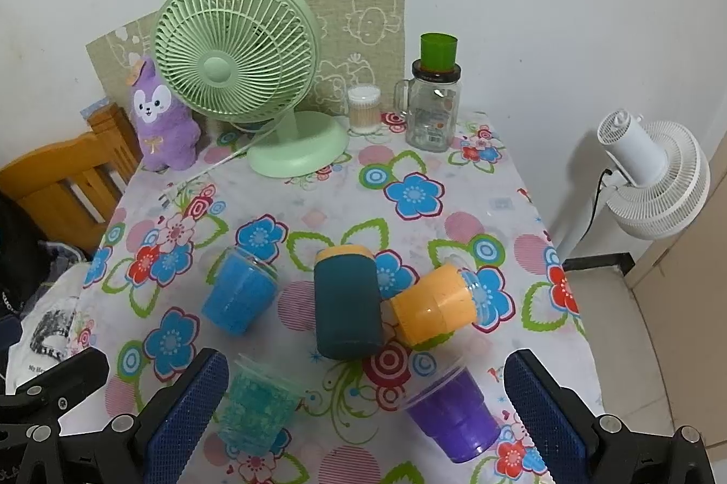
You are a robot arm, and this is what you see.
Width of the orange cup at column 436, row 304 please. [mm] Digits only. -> 73
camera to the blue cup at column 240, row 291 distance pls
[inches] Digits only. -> 12.7
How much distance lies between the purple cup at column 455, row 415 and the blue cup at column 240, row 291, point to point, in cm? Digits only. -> 23.5
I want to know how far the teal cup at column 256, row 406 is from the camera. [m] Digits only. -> 0.249
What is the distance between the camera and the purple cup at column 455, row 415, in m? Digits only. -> 0.238
